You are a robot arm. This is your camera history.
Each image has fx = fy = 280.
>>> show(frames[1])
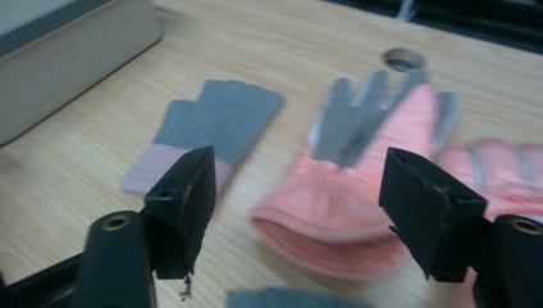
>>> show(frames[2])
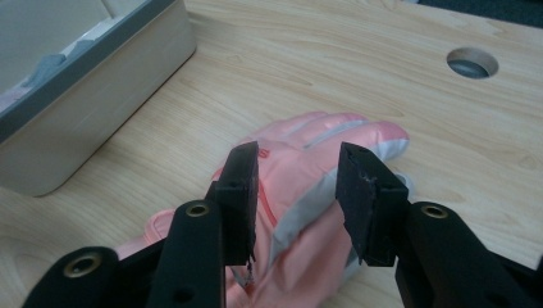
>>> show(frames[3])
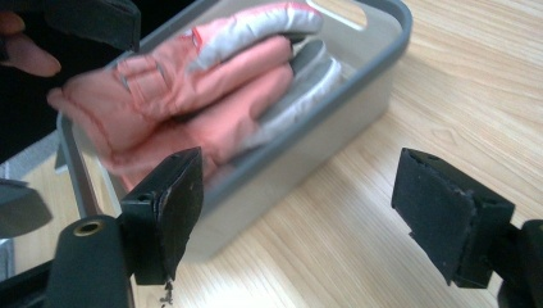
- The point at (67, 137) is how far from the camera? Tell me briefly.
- Maybe 23.7 centimeters.
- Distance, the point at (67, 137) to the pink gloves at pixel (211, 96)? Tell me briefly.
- Just about 14.1 centimeters.
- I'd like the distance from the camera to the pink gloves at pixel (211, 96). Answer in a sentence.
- I'd estimate 19.9 centimeters.
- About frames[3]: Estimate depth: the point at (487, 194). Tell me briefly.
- 6.5 centimeters or so.
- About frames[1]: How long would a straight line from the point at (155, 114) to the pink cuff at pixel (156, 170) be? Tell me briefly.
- Roughly 7.4 centimeters.
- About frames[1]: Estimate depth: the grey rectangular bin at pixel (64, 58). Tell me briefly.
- 28.3 centimeters or so.
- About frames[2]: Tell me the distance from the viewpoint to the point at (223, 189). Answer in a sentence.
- I'd say 7.5 centimeters.
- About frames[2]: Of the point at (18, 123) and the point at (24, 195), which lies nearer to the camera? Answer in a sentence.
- The point at (18, 123) is nearer.
